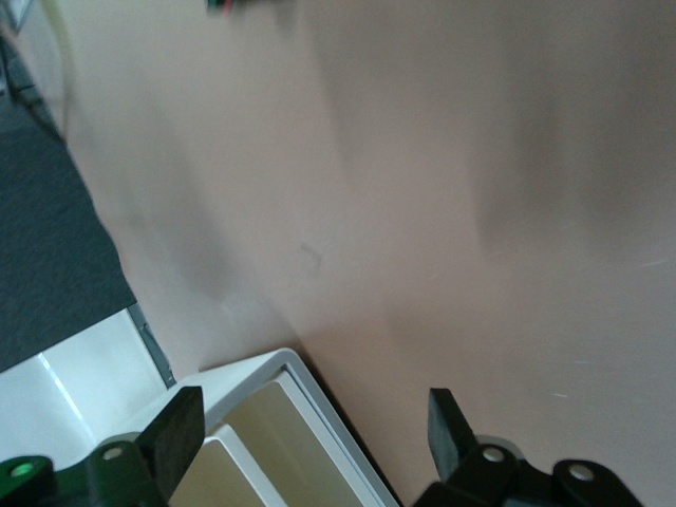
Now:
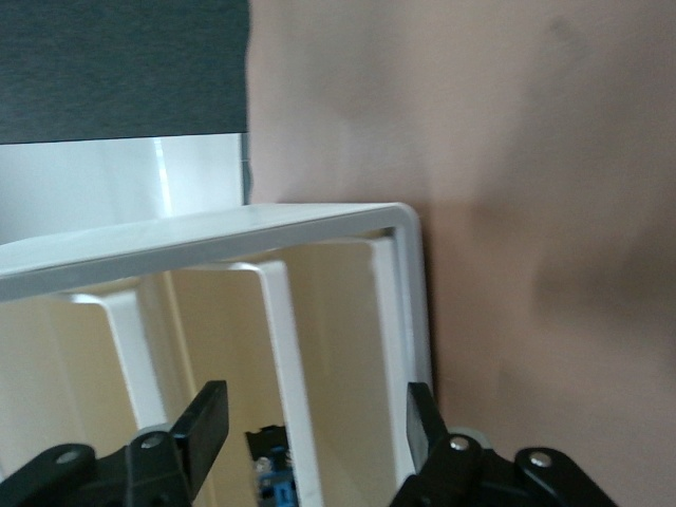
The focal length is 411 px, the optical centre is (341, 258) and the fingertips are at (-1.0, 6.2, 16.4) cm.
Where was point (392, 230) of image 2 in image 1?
[285, 366]
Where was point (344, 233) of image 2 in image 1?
[261, 381]
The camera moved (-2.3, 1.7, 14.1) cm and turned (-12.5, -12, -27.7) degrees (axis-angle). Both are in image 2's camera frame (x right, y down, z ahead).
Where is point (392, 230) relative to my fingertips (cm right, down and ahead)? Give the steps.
In image 1: (285, 366)
Lens distortion: small
Corrected for the turn = (285, 366) rotated by (12.5, 12, 27.7) degrees = (348, 260)
Parallax in x = 348 - 392 = -44 px
Pixels from centre = 348 - 341 = 7 px
Depth = (focal length × move right - pixels from centre × move ahead) / parallax = (411 × (-2.3) - 7 × 14.1) / (-44) = (-945.3 - 98.7) / (-44) = -1044 / (-44) = 23.7 cm
Right of the camera = (x - centre x) × depth / focal length = (392 - 341) × 23.7 / 411 = 2.9 cm
Down from the camera = (y - centre y) × depth / focal length = (230 - 258) × 23.7 / 411 = -1.6 cm
Offset = (right, down, depth) - fingertips = (2.9, -1.6, 23.7) - (-1.0, 6.2, 16.4) = (3.9, -7.8, 7.3) cm
If I closed now, would that point be between the fingertips? no
